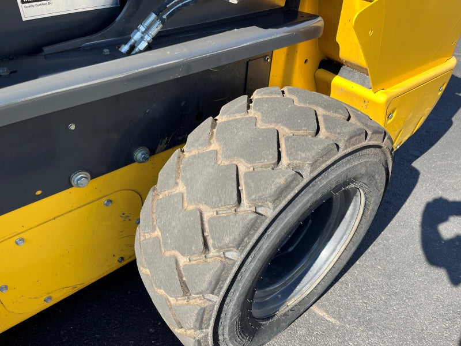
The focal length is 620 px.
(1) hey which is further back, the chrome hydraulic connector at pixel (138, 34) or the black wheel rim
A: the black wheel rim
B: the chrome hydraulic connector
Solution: A
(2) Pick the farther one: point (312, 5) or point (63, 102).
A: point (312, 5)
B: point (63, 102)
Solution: A
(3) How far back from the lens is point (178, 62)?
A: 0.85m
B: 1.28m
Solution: B
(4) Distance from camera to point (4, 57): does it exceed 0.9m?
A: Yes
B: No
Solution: A
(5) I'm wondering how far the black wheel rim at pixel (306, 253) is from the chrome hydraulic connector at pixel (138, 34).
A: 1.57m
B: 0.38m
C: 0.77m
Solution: C
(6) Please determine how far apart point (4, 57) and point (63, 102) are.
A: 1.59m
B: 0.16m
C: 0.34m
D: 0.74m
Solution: B
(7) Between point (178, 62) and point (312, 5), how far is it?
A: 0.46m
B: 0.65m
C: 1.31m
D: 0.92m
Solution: A
